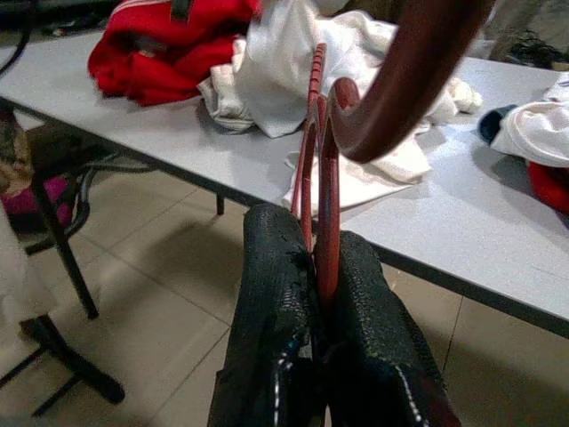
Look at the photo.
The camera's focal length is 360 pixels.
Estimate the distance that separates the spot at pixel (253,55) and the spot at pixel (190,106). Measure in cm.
11.0 centimetres
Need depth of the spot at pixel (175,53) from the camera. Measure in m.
0.483 metres
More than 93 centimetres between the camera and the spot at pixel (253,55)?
no
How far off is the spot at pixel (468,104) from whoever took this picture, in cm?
49.8 centimetres
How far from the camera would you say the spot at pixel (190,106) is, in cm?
45.3 centimetres
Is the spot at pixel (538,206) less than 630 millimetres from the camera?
yes
